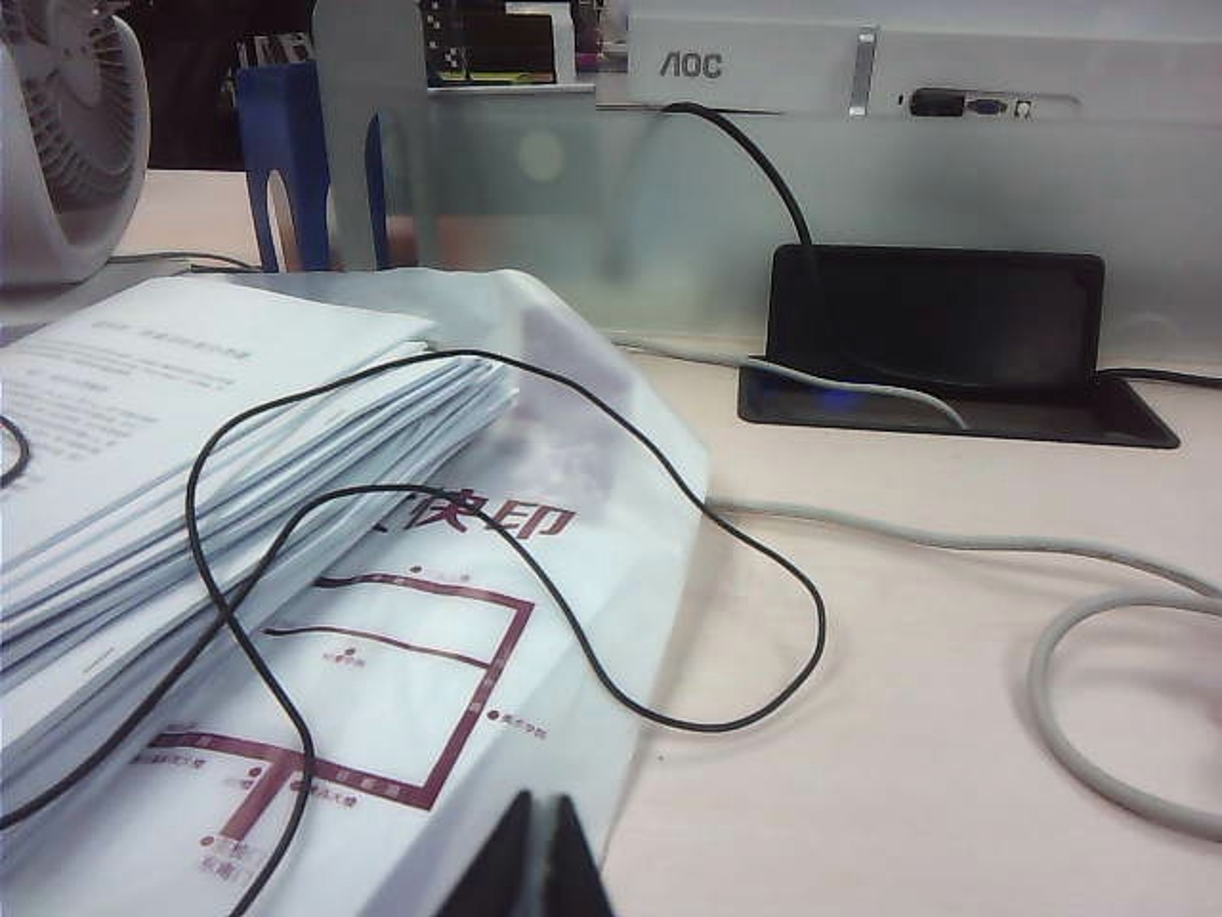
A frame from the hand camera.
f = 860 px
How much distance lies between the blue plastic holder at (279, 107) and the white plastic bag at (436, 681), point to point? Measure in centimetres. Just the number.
41.1

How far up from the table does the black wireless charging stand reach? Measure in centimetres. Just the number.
7.2

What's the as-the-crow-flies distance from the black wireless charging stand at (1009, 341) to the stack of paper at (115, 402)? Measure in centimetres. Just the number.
54.6

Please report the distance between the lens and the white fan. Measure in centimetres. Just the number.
57.1

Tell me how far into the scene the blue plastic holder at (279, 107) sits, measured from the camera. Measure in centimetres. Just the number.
54.6

